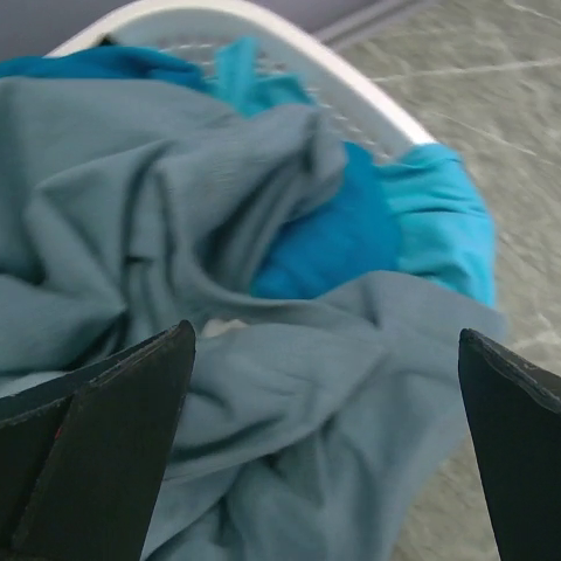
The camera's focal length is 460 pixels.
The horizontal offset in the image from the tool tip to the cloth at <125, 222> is 3 inches left.
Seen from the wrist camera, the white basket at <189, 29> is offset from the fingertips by 3 inches left.
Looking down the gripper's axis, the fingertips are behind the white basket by 8 inches.
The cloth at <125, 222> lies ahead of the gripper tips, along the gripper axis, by 2 inches.
